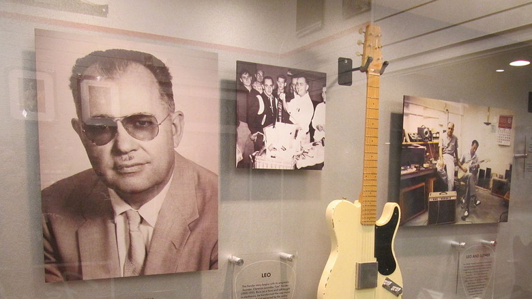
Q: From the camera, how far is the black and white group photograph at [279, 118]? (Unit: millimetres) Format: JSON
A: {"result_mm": 1471}
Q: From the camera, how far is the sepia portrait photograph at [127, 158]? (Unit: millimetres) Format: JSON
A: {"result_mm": 1274}
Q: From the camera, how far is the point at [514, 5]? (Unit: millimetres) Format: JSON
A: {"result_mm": 1594}
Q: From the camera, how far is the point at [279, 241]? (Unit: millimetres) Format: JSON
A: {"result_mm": 1518}
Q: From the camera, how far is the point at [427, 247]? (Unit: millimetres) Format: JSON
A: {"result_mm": 1827}
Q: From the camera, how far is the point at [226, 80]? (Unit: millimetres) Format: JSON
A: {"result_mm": 1412}
